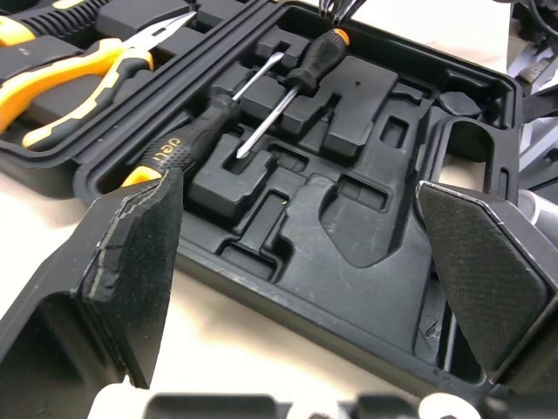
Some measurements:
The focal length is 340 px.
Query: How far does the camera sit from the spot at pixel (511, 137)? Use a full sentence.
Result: The camera is separated from the spot at pixel (511, 137) by 22.3 cm.
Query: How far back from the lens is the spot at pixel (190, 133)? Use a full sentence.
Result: Relative to the camera, the spot at pixel (190, 133) sits at a depth of 18.7 cm.
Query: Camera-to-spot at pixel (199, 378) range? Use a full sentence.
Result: The spot at pixel (199, 378) lies at roughly 13.9 cm from the camera.
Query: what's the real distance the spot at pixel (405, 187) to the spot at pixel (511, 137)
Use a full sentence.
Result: The Euclidean distance from the spot at pixel (405, 187) to the spot at pixel (511, 137) measures 8.6 cm.
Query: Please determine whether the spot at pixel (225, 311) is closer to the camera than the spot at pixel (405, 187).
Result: yes
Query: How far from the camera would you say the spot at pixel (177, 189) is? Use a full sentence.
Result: Along the camera's viewing axis, the spot at pixel (177, 189) is 9.3 cm out.
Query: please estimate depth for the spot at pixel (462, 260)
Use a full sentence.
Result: The photo places the spot at pixel (462, 260) at a depth of 7.9 cm.
